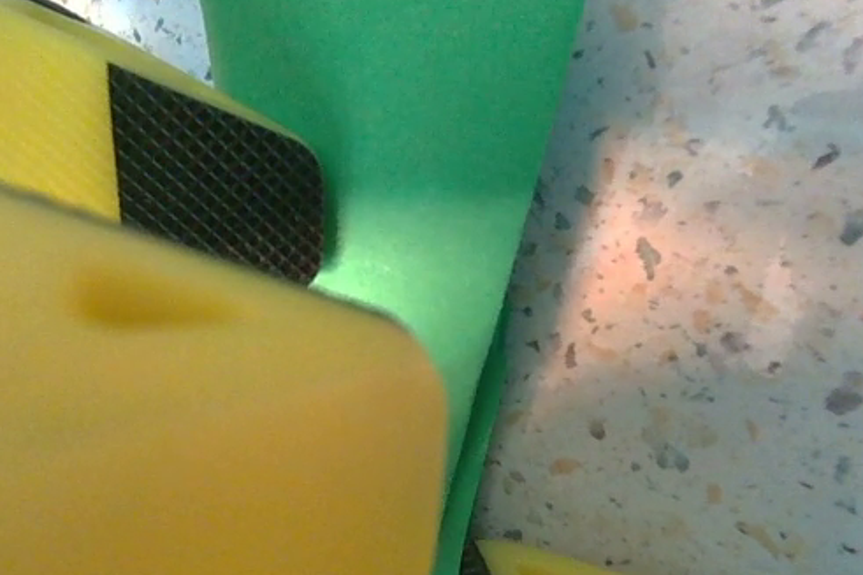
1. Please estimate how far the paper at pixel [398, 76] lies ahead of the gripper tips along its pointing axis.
approximately 1.2 cm
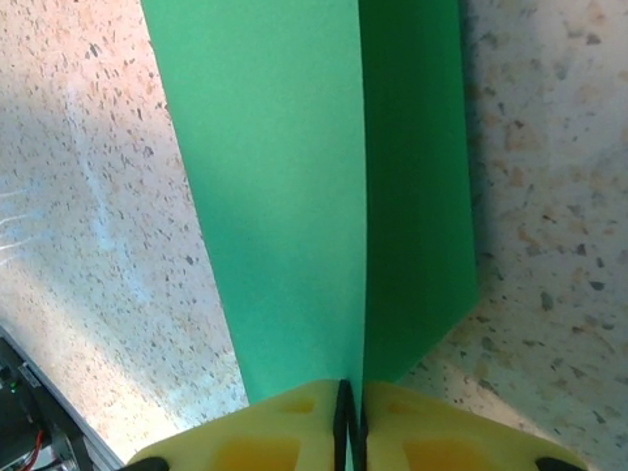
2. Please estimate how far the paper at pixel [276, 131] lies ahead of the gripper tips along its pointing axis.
approximately 2.9 cm
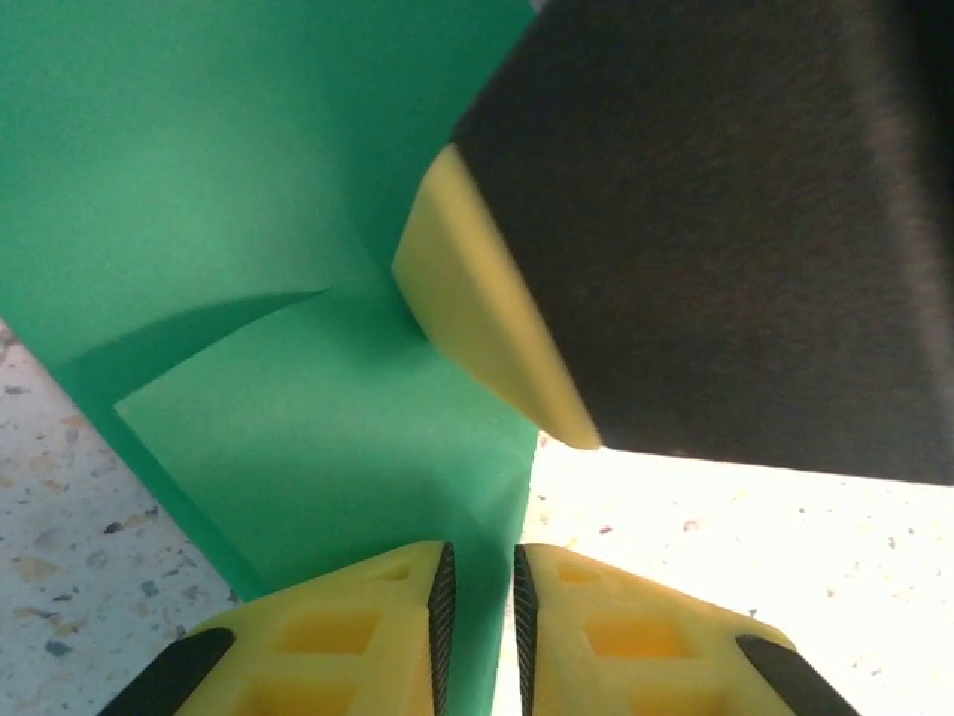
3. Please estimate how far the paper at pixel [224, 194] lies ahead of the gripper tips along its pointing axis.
approximately 1.9 cm
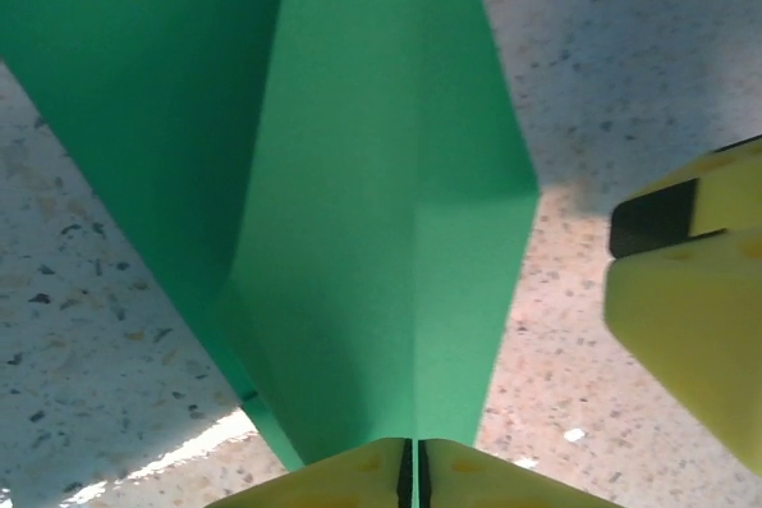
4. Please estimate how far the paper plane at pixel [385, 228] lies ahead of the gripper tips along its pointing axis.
approximately 4.2 cm
